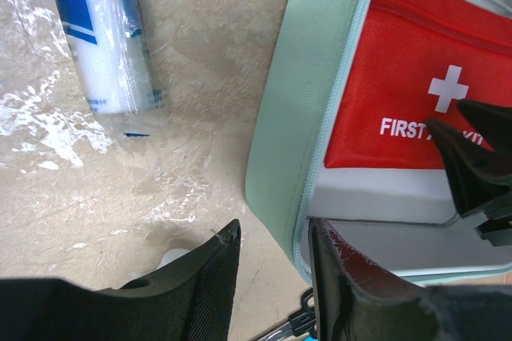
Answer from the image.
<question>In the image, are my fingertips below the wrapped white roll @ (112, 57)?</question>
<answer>Yes.</answer>
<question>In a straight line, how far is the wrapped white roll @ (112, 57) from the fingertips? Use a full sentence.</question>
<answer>The wrapped white roll @ (112, 57) is located 4.3 inches from the end effector's fingertips.</answer>
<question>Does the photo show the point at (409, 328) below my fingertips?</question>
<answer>Yes.</answer>
